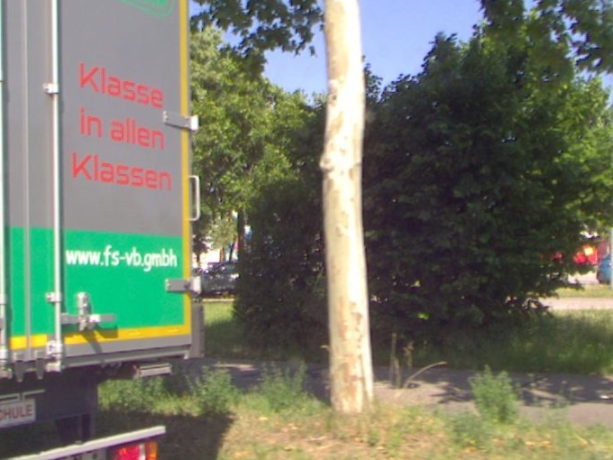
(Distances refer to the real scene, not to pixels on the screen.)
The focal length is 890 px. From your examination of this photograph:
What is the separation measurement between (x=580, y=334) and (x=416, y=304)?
2691 millimetres

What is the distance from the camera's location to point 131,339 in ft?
14.1

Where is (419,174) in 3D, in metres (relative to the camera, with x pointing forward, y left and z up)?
(12.88, -1.62, 0.76)

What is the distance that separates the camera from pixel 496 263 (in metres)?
13.5

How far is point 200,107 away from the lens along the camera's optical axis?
465 centimetres

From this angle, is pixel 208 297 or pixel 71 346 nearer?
pixel 71 346

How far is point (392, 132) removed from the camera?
1317 cm

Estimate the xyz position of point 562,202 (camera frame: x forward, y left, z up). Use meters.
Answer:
(14.13, -4.00, 0.41)

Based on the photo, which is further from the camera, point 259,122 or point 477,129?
point 259,122

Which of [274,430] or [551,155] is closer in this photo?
[274,430]

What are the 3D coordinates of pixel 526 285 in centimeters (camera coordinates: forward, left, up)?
(1406, -344, -85)

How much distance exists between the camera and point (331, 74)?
6892 millimetres

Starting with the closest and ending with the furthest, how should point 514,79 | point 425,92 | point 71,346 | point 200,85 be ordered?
point 71,346 → point 200,85 → point 425,92 → point 514,79

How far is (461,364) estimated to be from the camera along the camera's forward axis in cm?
1278

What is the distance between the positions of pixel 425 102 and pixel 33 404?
31.0 ft

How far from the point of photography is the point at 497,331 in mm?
13762

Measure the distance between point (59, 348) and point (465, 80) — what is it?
10060 millimetres

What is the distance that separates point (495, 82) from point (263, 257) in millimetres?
4699

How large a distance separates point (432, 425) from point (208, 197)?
3.86 metres

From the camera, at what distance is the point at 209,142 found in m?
5.00

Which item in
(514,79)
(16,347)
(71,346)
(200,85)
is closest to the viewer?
(16,347)

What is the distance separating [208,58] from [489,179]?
8801 millimetres

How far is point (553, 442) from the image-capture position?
7.45 metres
